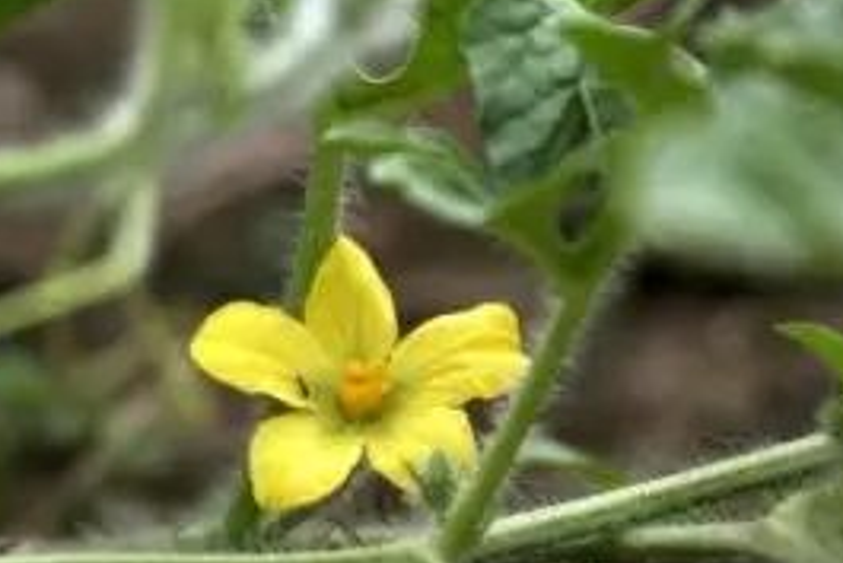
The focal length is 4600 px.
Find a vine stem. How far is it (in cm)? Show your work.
Location: (303, 265)
Edges: (233, 542), (338, 106)
Size in pixels = √((338 - 233)² + (542 - 106)²) = 448 px
Physical size ≈ 5.3 cm
Distance from the camera = focal length × physical size / size in pixels = 4600 × 5.3 / 448 = 54.4 cm
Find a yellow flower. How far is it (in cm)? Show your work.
Location: (357, 380)
Edges: (211, 376), (526, 367)
Size in pixels = √((526 - 211)² + (376 - 367)²) = 315 px
Physical size ≈ 3.6 cm
Distance from the camera = focal length × physical size / size in pixels = 4600 × 3.6 / 315 = 52.6 cm
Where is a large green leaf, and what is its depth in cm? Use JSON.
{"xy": [529, 93], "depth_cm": 49.9}
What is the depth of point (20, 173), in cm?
43.3
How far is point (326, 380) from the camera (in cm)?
53.1
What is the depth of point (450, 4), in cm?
50.8
